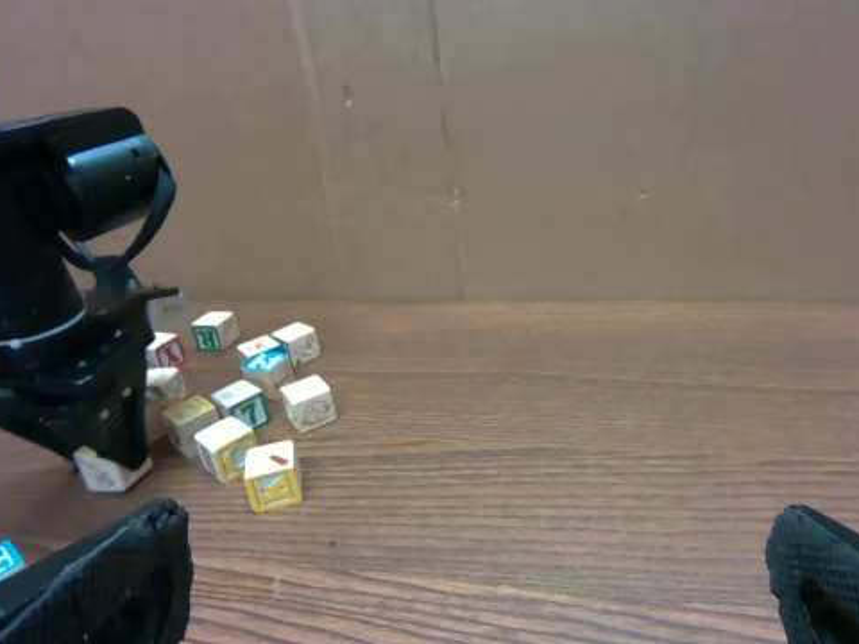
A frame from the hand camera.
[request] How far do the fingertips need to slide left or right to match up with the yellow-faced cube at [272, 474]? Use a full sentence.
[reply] Lining my fingers up with the yellow-faced cube at [272, 474] takes a sideways move of 13.9 cm left.
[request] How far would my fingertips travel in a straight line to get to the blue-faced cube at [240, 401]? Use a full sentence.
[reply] The blue-faced cube at [240, 401] sits 39.5 cm from the gripper's fingertips.
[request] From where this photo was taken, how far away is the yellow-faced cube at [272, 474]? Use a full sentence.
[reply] The yellow-faced cube at [272, 474] is at a depth of 36.3 cm.
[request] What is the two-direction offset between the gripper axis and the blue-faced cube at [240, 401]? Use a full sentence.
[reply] The sideways and vertical offset from the gripper's axis to the blue-faced cube at [240, 401] is 19.3 cm left and 16.8 cm down.
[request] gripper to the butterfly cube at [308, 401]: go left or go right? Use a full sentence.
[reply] Relative to the end effector, the butterfly cube at [308, 401] falls on the left.
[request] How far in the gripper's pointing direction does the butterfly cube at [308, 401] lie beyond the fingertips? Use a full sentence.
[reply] Along the tool axis, the butterfly cube at [308, 401] sits beyond the tool tip by 30.2 cm.
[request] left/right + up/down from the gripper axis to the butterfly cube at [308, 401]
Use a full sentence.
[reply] The in-plane displacement from the gripper axis to the butterfly cube at [308, 401] amounts to 14.1 cm left and 16.8 cm down.
